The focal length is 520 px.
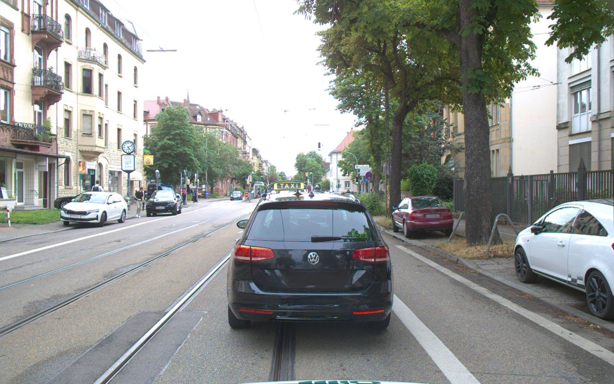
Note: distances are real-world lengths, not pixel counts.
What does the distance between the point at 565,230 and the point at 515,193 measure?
45.7ft

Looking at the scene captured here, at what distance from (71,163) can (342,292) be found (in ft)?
130

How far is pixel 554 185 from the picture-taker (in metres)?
17.9

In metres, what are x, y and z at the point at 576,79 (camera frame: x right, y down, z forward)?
(13.92, -5.46, 27.17)

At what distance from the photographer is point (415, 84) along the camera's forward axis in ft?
75.4

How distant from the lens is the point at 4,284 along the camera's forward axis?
854cm

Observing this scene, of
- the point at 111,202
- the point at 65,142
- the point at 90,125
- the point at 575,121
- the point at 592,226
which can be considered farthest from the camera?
the point at 90,125

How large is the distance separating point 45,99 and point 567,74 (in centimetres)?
3295

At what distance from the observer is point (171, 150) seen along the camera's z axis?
75.0 metres

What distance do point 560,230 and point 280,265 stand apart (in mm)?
5221

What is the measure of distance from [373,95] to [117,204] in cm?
1614

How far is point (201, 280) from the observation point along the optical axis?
29.2 feet

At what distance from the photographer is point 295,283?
4.81m

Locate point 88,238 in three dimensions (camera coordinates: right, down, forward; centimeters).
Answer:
(-740, 157, 1712)

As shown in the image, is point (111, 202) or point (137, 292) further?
point (111, 202)

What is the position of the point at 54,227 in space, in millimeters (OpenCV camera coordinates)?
(-11215, 1585, 22446)

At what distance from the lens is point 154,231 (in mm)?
20121

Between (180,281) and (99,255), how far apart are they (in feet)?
15.0

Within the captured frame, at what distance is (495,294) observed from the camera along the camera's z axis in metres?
8.22

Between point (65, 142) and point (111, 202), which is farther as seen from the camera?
point (65, 142)

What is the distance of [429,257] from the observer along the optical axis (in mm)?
12739

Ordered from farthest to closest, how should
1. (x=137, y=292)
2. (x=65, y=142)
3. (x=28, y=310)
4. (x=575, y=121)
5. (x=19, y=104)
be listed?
(x=65, y=142) > (x=19, y=104) > (x=575, y=121) > (x=137, y=292) > (x=28, y=310)

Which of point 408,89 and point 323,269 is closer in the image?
point 323,269
